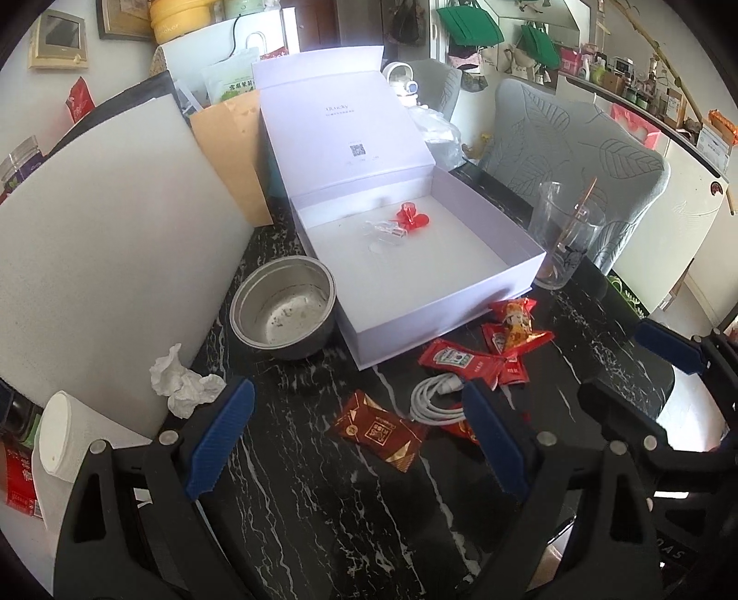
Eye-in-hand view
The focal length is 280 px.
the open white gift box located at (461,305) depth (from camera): 246 mm
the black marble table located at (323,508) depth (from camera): 175 mm
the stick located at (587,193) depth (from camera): 239 mm
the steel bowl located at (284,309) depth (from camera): 297 mm
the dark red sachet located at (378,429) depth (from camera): 205 mm
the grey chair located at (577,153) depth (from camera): 400 mm
